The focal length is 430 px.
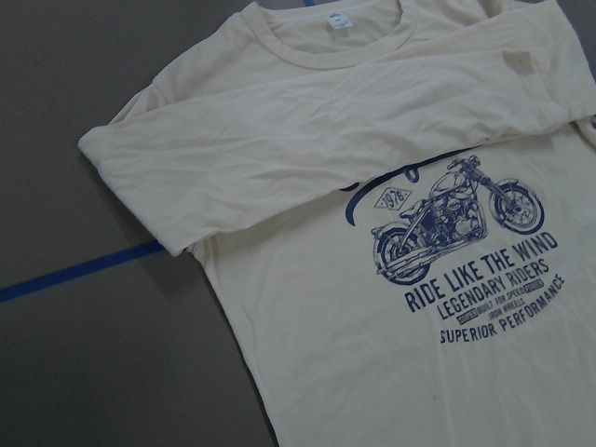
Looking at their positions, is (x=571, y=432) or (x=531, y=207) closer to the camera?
(x=571, y=432)

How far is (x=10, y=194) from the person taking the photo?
338 mm

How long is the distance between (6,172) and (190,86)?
16.6cm

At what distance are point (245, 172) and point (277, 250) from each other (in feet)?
0.234

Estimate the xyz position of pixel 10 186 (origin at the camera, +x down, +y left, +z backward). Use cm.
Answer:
(-3.1, 22.7, -34.0)

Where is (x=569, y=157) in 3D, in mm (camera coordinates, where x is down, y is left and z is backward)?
(-67, -267, -425)

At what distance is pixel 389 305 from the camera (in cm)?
34.1

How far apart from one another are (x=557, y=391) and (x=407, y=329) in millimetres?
129

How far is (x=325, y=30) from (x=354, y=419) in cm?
35.7

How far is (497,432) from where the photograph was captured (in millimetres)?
325

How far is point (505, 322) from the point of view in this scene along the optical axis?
352 millimetres

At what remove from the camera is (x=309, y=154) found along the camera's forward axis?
38.2cm

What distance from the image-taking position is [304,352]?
316mm

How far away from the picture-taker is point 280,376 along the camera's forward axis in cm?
30.7

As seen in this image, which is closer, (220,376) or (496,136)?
(220,376)

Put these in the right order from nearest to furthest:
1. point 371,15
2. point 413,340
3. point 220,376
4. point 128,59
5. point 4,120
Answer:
1. point 220,376
2. point 413,340
3. point 4,120
4. point 128,59
5. point 371,15

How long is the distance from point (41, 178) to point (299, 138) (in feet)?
0.704

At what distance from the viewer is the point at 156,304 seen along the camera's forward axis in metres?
0.326

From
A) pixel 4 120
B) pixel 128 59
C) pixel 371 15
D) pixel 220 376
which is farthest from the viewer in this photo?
pixel 371 15

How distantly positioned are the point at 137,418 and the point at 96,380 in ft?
0.130

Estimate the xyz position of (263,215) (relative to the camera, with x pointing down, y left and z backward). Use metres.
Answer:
(-0.008, 0.028, -0.345)

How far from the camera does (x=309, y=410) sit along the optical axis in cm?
30.1

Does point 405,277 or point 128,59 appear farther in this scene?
point 128,59
